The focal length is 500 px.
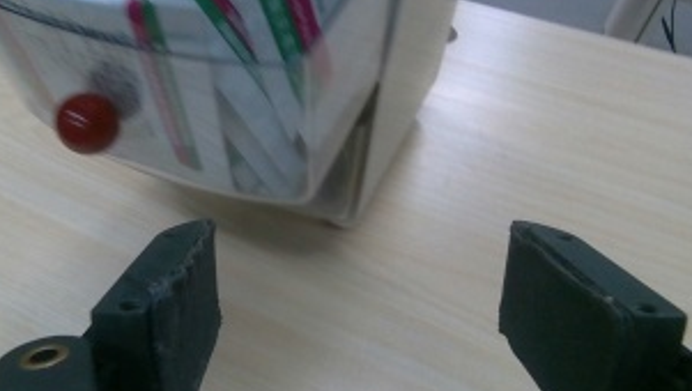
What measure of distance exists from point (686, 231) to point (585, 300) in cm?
28.7

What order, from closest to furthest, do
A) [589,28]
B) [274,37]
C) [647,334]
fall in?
[647,334]
[274,37]
[589,28]

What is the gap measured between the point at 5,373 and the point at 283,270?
197 millimetres

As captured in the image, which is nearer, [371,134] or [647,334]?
[647,334]

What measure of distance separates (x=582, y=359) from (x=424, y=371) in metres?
0.157

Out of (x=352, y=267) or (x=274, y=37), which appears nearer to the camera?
(x=274, y=37)

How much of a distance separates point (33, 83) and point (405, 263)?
0.189m

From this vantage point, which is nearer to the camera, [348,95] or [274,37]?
[274,37]

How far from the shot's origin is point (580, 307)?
7.8 cm

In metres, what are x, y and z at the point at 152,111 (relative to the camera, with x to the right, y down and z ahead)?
(-0.053, -0.023, 0.135)

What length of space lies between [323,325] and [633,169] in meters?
0.245

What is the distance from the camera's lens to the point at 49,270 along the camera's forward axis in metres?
0.237

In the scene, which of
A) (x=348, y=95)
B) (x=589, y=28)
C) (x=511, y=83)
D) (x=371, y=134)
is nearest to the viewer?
(x=348, y=95)

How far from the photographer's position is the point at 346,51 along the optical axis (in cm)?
14.5

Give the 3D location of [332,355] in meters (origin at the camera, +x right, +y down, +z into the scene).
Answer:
(-0.007, 0.073, 0.225)

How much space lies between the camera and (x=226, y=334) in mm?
225

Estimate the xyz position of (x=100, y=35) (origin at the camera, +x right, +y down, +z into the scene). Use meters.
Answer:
(-0.059, -0.038, 0.117)

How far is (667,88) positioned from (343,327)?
14.06 inches

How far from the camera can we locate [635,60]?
45.5 centimetres

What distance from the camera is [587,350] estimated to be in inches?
3.01

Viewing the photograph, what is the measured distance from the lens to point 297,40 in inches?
4.80

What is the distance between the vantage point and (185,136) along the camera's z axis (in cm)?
14.0

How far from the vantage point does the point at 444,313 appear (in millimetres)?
248
